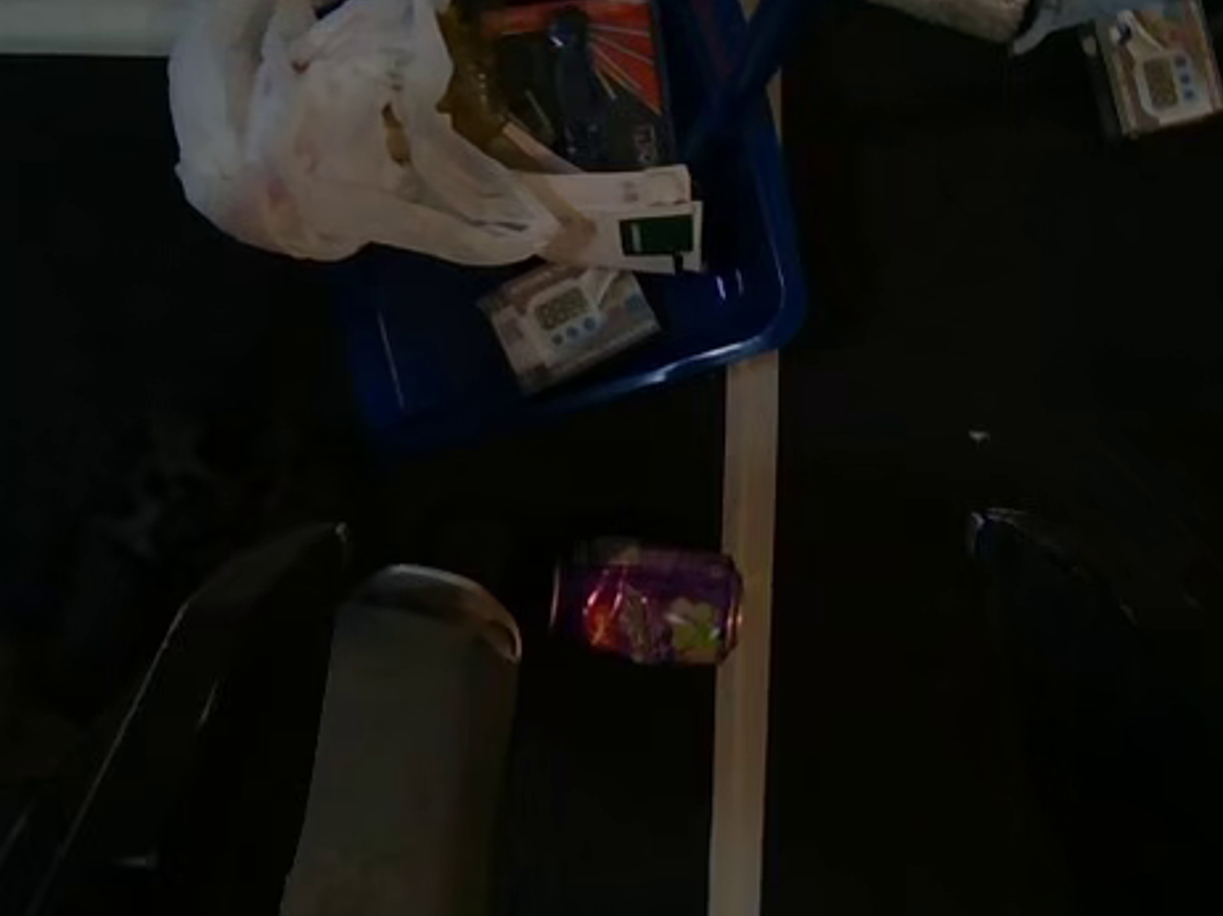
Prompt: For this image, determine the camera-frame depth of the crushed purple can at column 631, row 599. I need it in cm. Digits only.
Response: 58.6

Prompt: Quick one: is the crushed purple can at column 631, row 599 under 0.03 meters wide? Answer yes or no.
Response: No.

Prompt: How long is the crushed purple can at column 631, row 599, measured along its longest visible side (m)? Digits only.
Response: 0.104

